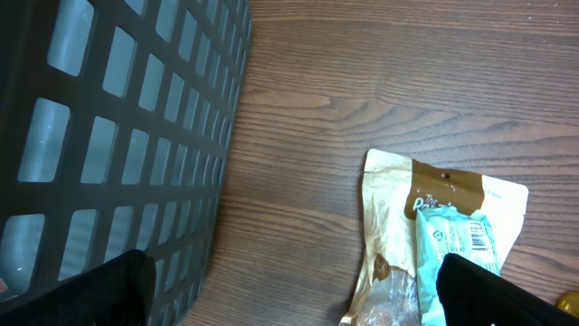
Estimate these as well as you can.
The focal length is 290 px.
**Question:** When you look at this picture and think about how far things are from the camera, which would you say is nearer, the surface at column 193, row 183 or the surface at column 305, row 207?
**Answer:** surface at column 193, row 183

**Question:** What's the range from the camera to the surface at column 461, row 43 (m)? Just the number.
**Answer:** 0.303

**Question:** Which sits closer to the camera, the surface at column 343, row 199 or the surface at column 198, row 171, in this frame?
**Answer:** surface at column 198, row 171

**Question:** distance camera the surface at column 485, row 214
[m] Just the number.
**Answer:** 0.274

